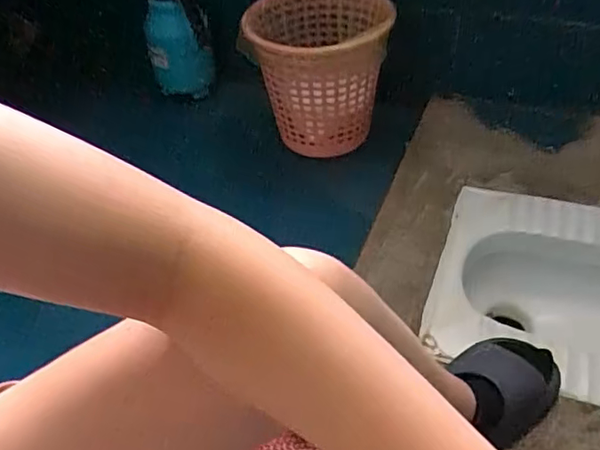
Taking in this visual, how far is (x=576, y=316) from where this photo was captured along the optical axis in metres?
0.878

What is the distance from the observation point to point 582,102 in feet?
3.514

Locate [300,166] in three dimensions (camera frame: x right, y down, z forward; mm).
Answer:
(0, -122, 1165)

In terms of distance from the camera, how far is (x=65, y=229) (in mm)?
218

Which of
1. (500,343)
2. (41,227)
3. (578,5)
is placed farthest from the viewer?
(578,5)

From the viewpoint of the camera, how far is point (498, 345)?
0.686 metres

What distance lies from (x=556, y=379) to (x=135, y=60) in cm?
105.1

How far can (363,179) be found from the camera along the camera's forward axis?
115.7 centimetres

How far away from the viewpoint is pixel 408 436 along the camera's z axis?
0.761ft

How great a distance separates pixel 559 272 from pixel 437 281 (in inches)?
7.73

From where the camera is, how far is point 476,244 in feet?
3.068

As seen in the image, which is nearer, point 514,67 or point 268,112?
point 514,67

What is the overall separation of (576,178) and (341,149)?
0.482m

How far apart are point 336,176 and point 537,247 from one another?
425 mm

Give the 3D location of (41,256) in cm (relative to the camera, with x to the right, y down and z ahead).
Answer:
(-10.3, 1.3, 22.3)

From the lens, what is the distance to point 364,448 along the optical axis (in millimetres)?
240

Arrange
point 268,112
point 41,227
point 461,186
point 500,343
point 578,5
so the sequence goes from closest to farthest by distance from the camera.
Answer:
point 41,227
point 500,343
point 578,5
point 461,186
point 268,112

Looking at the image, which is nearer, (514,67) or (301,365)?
(301,365)

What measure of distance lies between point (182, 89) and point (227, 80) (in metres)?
0.152

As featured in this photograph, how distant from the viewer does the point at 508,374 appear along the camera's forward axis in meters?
0.667

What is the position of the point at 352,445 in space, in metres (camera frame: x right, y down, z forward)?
(0.023, 0.098, 0.243)

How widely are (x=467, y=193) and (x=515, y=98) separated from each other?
0.813 feet

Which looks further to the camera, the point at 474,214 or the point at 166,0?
the point at 166,0
